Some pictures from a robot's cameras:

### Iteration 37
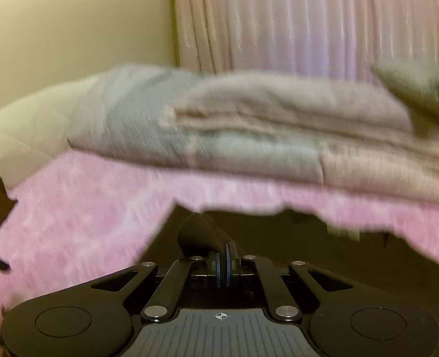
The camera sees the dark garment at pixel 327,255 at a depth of 0.232 m.
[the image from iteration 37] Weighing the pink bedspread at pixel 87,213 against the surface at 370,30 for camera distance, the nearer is the pink bedspread at pixel 87,213.

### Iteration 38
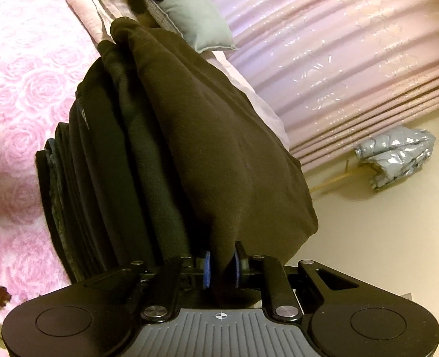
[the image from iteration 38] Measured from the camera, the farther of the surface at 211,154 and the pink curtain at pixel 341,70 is the pink curtain at pixel 341,70.
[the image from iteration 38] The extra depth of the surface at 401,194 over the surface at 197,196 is 1.139 m.
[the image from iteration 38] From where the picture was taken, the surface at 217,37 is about 0.708 m away.
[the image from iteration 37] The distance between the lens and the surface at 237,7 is 1.074 m.
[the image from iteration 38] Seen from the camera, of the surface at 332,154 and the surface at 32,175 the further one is the surface at 332,154.
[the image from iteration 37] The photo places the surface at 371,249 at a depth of 0.227 m.
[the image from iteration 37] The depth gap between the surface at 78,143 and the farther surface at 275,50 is 0.543 m.
